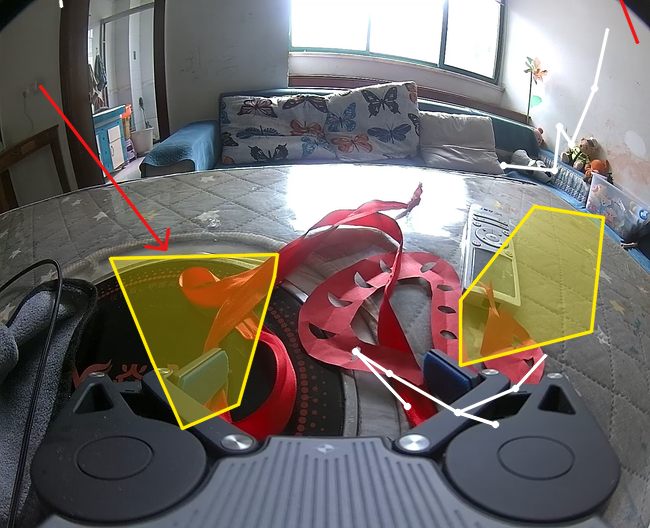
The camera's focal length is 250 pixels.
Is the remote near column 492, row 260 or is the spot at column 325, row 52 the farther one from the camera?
the spot at column 325, row 52

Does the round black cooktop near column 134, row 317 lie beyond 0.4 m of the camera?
no

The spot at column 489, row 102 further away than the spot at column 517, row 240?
yes

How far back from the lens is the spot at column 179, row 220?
0.288 m

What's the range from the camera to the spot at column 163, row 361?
0.141 m

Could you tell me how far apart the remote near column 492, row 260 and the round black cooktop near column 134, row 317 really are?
0.311 m

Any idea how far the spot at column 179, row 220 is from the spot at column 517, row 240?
0.432 m

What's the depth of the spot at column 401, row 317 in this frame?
0.187 m

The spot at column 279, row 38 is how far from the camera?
0.901 m

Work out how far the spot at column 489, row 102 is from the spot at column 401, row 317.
2.207 m

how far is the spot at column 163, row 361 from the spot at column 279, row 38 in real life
1.358 m

